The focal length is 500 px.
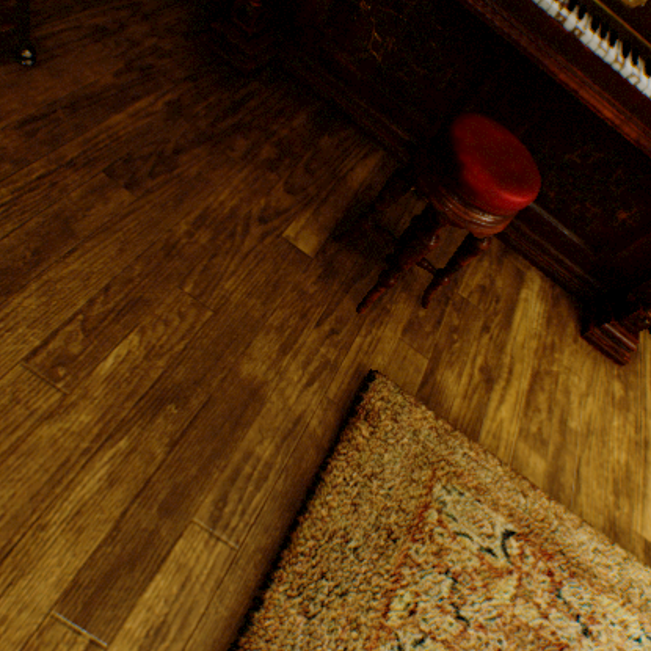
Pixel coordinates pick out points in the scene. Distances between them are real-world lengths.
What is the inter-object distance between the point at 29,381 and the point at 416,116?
196cm

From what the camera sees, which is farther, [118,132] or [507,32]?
[118,132]

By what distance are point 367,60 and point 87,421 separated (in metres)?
1.96

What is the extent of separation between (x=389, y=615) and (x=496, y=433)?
0.81 metres

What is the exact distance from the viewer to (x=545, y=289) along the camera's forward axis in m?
2.57

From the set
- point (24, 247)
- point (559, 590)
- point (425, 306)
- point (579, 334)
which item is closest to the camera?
point (24, 247)

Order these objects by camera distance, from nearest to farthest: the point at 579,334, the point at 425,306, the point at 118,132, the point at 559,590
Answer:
the point at 559,590, the point at 118,132, the point at 425,306, the point at 579,334

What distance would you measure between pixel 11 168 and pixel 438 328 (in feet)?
5.42

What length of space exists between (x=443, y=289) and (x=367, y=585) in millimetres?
1250

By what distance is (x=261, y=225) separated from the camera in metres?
1.97

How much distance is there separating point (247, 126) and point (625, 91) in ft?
4.87

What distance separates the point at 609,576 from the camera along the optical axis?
6.11 ft

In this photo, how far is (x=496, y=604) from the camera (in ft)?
5.34

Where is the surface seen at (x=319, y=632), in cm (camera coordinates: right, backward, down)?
(-1, -138, 80)

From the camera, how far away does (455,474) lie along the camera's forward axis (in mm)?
1775

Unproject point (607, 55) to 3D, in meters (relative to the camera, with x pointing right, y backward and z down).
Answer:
(0.96, -1.59, -0.91)

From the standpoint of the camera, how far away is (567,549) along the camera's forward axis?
1829 millimetres

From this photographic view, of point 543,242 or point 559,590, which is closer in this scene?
point 559,590

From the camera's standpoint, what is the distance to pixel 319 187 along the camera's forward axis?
2.20 meters

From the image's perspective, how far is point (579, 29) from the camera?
1.58 m

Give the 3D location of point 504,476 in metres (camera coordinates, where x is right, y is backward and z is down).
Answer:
(0.67, -1.87, 0.55)

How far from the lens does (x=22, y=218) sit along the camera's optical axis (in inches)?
62.2

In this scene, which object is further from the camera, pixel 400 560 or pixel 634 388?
pixel 634 388
